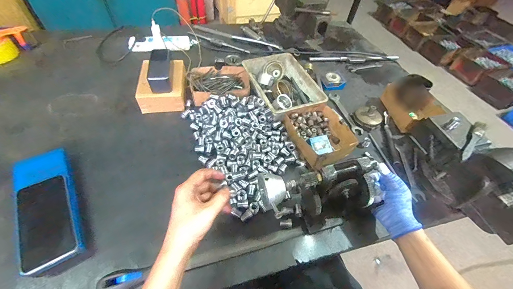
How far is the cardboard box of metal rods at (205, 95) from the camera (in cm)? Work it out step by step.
Edges: (190, 88), (248, 76)
True size ≈ 18.2 cm
Size in pixels = sqrt((248 - 190)^2 + (88 - 76)^2) = 59 px
Focal length ≈ 230 px
Distance = focal length * true size / size in pixels = 230 * 18.2 / 59 = 70.9 cm
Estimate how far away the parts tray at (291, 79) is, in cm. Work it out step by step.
Edges: (241, 62), (327, 100)
True size ≈ 28.4 cm
Size in pixels = sqrt((327 - 241)^2 + (100 - 62)^2) = 94 px
Distance = focal length * true size / size in pixels = 230 * 28.4 / 94 = 69.5 cm
